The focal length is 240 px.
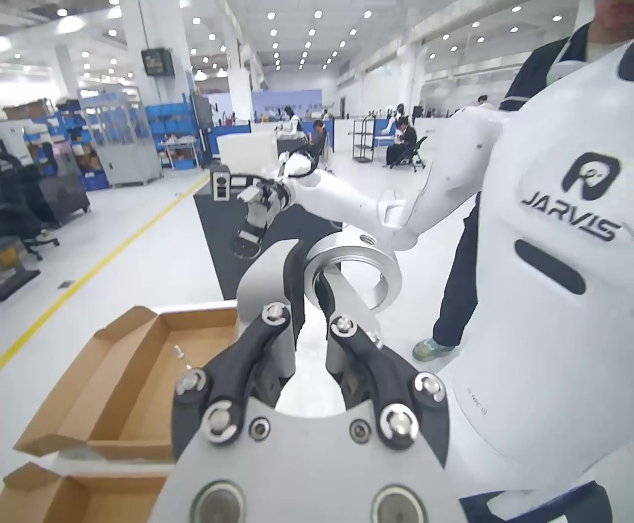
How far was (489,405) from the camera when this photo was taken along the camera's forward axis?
29.1cm

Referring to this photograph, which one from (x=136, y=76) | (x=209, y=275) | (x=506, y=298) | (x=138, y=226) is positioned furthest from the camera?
(x=136, y=76)

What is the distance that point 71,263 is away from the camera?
241.1 cm

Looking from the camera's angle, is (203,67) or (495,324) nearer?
(495,324)

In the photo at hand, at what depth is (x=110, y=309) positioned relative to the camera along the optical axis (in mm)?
1805

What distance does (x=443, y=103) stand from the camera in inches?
252.95

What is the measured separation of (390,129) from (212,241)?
554.3 cm

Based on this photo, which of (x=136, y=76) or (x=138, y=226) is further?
(x=136, y=76)

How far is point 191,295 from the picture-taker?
1.93m

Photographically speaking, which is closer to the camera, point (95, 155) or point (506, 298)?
point (506, 298)

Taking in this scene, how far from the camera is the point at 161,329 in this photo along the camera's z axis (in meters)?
0.61

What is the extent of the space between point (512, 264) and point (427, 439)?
0.784 feet

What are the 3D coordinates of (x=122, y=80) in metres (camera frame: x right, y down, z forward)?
(-4.426, -4.356, 5.192)

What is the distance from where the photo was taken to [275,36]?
19.655 ft

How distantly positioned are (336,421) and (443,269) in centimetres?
239.1

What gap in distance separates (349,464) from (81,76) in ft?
28.51

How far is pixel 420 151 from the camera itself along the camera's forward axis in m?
5.81

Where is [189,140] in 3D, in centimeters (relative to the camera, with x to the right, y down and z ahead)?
(-281.4, -292.3, 546.1)

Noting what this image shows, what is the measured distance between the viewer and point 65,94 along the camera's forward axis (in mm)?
5026

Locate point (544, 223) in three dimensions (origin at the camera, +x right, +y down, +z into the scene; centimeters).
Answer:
(18.1, -3.2, 17.2)

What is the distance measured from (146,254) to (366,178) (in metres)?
3.91

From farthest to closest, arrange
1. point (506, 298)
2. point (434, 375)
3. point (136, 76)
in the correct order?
1. point (136, 76)
2. point (506, 298)
3. point (434, 375)

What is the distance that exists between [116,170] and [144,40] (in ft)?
8.66
